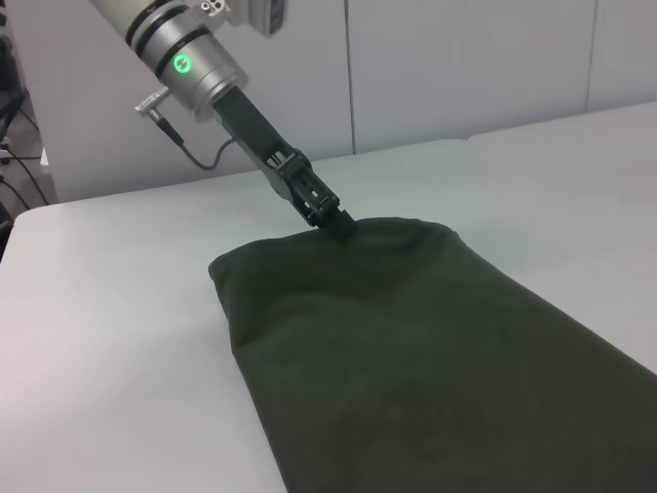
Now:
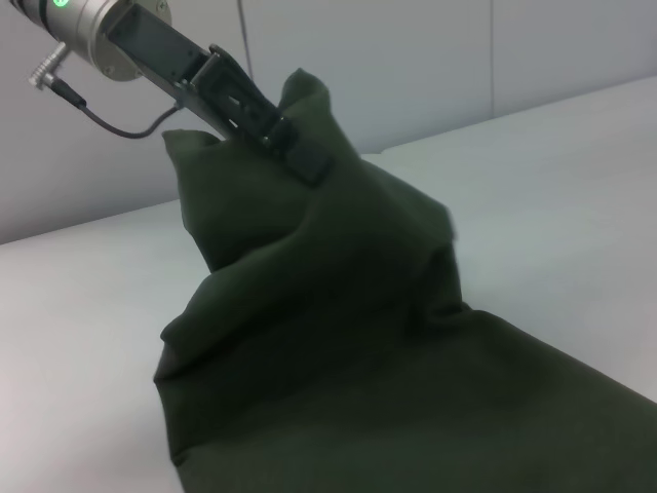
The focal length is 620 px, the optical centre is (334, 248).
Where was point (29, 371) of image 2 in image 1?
[133, 316]
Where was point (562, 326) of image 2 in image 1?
[639, 332]
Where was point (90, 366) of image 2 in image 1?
[188, 317]
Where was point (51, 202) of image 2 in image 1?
[153, 162]
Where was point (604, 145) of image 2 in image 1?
out of view
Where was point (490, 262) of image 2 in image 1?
[571, 261]
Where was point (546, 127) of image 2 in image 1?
[641, 128]
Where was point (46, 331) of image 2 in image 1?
[148, 281]
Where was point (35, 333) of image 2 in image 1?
[138, 282]
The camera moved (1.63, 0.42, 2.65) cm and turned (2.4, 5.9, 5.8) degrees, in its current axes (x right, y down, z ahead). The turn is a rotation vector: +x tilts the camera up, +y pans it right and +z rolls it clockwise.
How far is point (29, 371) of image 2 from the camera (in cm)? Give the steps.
Match in image 1: (133, 316)
Lens distortion: small
Without the rotation = (133, 316) rotated by (-2.4, -5.9, -5.8) degrees = (68, 370)
Parallax in x = 68 - 29 = 39 px
Pixels from centre = 68 - 334 = -266 px
Depth = (focal length * move right - pixels from centre * move ahead) / parallax = (620 * 1.63 - (-266) * 2.65) / 39 = (1010.6 - (-704.9)) / 39 = 1715.5 / 39 = 44.0 cm
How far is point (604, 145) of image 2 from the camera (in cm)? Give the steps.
Match in image 1: out of view, so can't triangulate
Estimated depth ≈ 76.5 cm
